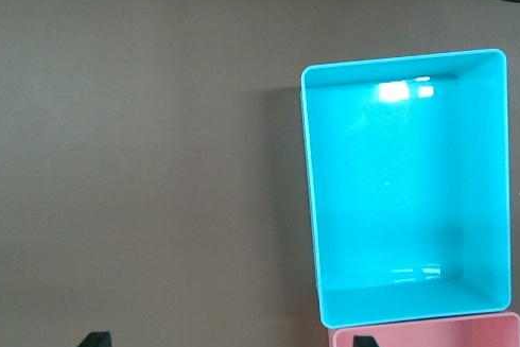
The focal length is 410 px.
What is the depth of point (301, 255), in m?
0.605
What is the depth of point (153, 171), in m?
0.590
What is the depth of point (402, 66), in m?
0.514
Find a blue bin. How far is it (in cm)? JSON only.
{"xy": [406, 132], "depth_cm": 58.9}
